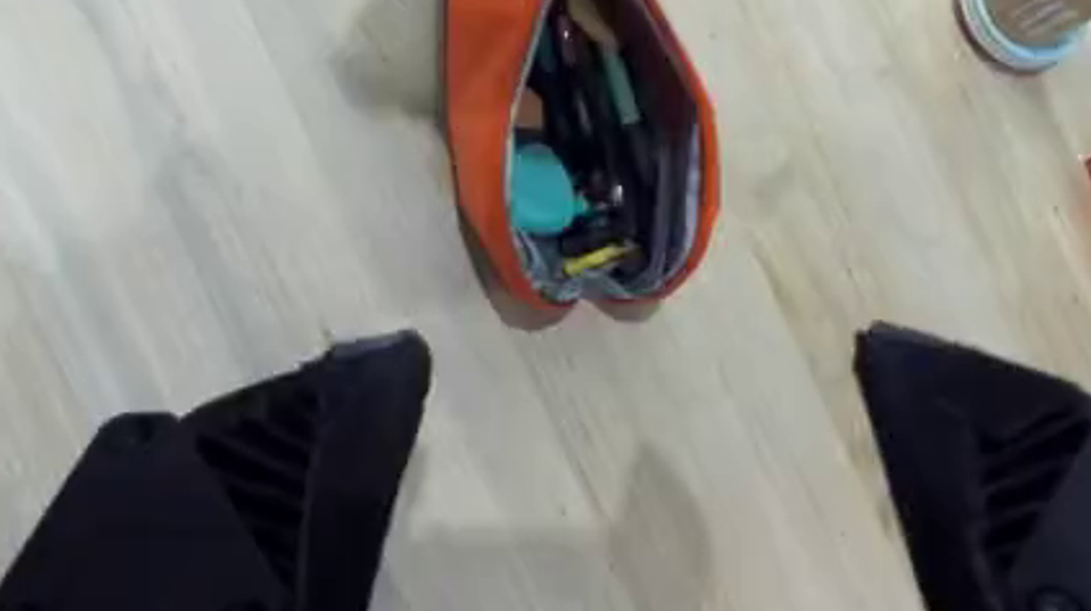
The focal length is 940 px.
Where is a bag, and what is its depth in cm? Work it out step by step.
Pixel: (581, 119)
Edges: (443, 79), (687, 57)
Apparent span = √((687 - 443)² + (79 - 57)²) = 245 px
True span ≈ 10.9 cm
Depth = focal length × true span / apparent span = 940 × 10.9 / 245 = 41.8 cm
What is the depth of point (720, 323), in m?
0.487
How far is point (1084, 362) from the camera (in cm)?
55.0
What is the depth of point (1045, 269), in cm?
55.2
